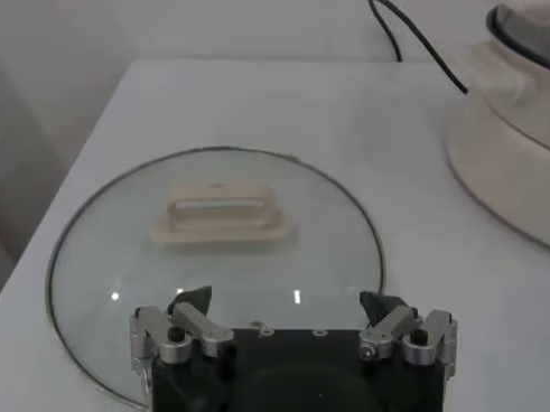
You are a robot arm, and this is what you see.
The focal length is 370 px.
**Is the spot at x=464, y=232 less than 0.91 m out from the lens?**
yes

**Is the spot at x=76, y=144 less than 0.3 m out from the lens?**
no

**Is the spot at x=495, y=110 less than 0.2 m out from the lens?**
no

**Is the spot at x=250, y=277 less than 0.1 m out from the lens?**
no

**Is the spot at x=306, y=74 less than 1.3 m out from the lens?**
yes

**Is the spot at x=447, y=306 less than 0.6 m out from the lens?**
yes

